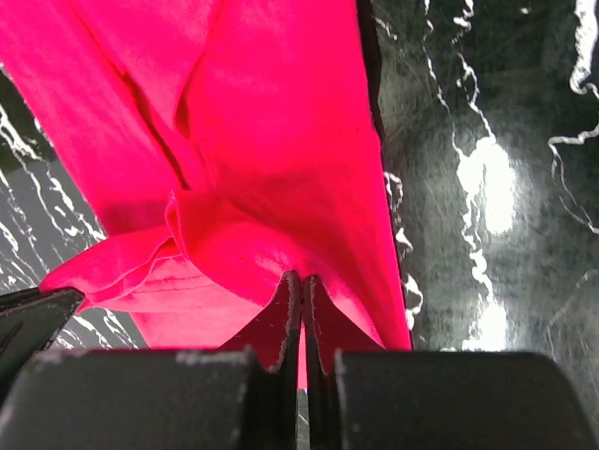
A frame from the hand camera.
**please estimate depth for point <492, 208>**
179 mm.

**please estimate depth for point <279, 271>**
165 mm.

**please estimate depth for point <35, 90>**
242 mm.

